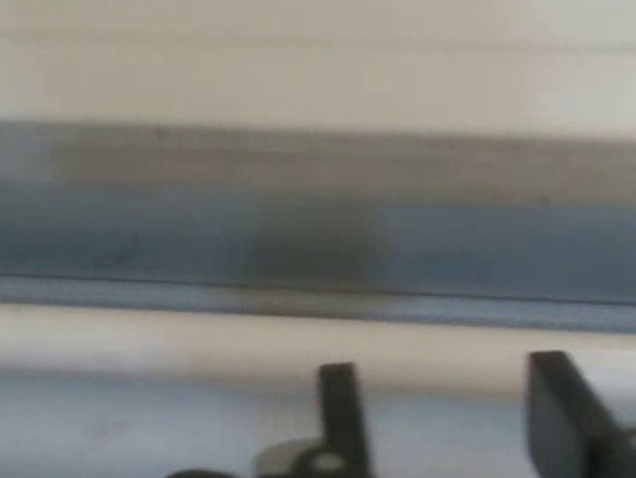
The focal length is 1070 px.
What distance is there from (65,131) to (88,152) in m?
0.013

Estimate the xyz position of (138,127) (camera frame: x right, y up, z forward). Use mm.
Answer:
(-40, 25, 236)

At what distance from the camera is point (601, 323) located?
0.489 m

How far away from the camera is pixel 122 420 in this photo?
53.1 cm

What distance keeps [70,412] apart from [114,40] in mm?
330

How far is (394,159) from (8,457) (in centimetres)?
35.2

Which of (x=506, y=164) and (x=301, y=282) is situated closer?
(x=506, y=164)

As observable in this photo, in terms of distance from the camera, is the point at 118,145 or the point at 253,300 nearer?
the point at 118,145

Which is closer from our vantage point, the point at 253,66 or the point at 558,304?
the point at 253,66

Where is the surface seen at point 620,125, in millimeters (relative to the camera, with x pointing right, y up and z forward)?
(64, 24, 234)

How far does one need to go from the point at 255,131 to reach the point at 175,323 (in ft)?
0.157

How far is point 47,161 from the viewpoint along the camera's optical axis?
0.846ft

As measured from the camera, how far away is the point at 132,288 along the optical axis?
1.615ft

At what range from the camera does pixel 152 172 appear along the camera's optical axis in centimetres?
26.4

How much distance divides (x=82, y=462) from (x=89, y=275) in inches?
4.17

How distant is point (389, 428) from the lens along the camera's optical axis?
53.1 centimetres

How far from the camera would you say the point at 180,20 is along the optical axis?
240 mm

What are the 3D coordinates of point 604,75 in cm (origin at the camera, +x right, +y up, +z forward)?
(6.1, 3.5, 23.6)

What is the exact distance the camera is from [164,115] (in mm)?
235

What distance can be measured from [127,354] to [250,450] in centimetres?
29.8

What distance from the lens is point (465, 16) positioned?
239 mm
